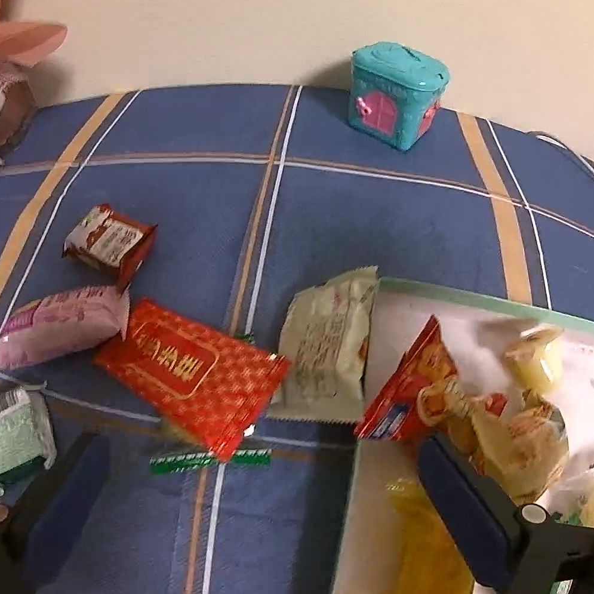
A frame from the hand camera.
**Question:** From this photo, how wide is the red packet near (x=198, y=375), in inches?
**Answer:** 2 inches

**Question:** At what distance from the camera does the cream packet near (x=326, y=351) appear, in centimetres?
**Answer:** 19 centimetres

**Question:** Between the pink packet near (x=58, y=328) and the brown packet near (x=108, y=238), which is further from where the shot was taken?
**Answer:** The brown packet

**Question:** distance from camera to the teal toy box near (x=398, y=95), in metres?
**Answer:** 0.26 metres

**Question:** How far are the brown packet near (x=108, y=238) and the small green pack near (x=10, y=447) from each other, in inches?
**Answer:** 6 inches

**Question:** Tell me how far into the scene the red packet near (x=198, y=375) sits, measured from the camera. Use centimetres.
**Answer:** 19 centimetres

